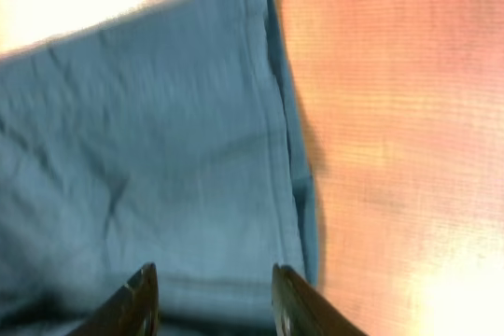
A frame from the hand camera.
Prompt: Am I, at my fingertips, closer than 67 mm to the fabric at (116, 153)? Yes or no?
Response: no

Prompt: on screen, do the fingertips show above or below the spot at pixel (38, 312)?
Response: above

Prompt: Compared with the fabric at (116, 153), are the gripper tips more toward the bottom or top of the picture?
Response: bottom

